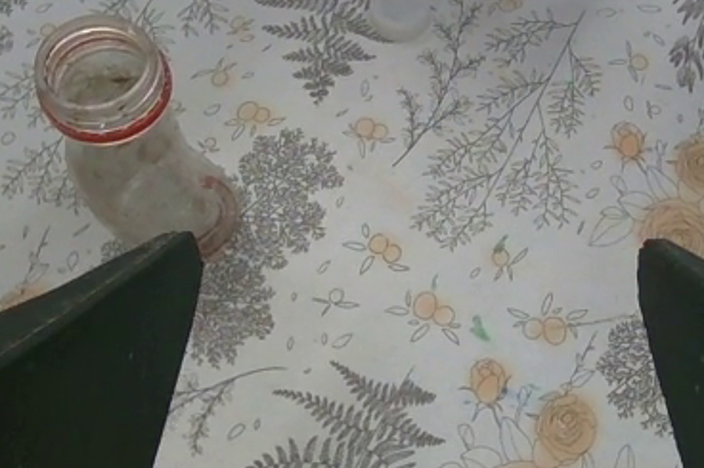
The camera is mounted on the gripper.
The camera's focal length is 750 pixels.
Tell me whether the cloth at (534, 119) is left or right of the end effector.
right
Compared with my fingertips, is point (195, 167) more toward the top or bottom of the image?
top
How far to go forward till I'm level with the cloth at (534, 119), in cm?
about 18.3 cm
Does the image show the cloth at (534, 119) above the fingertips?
yes
